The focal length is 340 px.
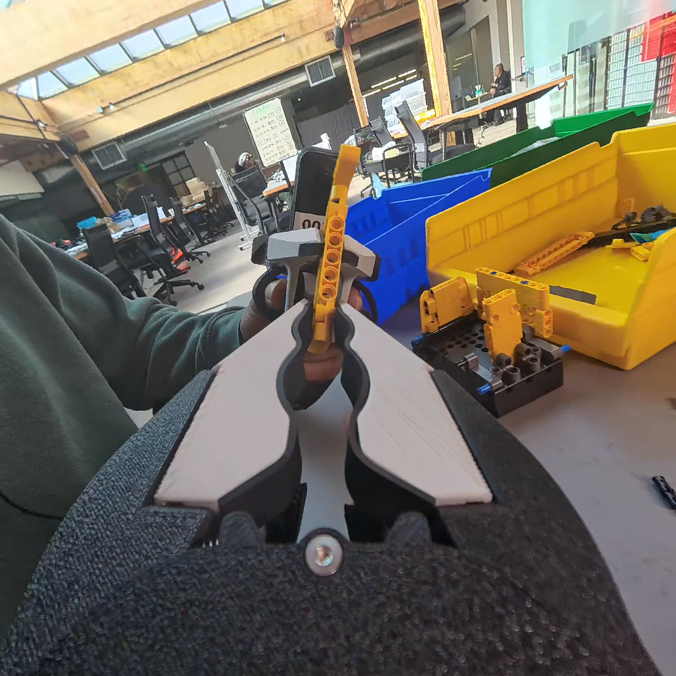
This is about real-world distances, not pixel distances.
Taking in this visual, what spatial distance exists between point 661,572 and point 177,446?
0.21 meters

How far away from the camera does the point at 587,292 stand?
0.31m

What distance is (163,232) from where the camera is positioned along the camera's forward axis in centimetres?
351.9

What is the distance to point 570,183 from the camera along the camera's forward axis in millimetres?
417

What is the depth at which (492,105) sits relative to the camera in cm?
266.2

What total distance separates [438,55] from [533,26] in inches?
59.08

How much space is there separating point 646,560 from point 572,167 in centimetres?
42.4

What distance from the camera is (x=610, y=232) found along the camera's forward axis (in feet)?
1.29

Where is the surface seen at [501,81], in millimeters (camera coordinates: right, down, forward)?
(2316, -3678, 4900)

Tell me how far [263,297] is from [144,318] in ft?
0.77

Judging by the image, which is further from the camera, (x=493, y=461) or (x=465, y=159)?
(x=465, y=159)

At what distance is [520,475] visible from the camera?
0.07 m

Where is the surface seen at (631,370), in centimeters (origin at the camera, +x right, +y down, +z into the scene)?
(20.5, 2.3, 24.6)

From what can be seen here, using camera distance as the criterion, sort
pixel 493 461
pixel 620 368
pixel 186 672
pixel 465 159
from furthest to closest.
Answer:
1. pixel 465 159
2. pixel 620 368
3. pixel 493 461
4. pixel 186 672

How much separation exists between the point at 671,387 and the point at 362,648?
0.28 meters

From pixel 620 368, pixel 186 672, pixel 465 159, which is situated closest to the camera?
pixel 186 672

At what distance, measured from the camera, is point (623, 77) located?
3.97 meters

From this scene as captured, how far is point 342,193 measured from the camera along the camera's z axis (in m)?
0.14

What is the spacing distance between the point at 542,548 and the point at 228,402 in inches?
2.73

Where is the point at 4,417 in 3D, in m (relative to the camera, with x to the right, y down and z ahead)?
(-0.208, 0.049, 0.203)

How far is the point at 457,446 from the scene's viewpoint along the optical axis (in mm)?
74

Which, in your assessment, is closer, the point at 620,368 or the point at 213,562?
the point at 213,562

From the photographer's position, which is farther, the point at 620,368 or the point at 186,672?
the point at 620,368
